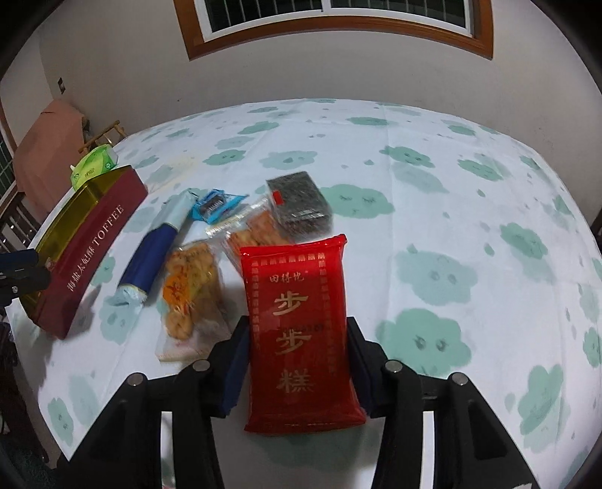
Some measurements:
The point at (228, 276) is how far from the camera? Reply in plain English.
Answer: The depth is 6.4 in.
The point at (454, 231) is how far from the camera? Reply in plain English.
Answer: The depth is 6.3 in.
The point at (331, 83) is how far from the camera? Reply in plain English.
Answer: The depth is 32.9 in.
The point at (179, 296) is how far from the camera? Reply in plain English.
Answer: The depth is 5.2 in.
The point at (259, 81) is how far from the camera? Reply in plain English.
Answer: The depth is 35.5 in.
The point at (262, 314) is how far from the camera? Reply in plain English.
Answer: The depth is 4.2 in.
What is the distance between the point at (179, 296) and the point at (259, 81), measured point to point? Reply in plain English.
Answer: Best guess: 47.5 in.
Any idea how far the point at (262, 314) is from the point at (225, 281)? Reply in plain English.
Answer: My estimate is 2.5 in.
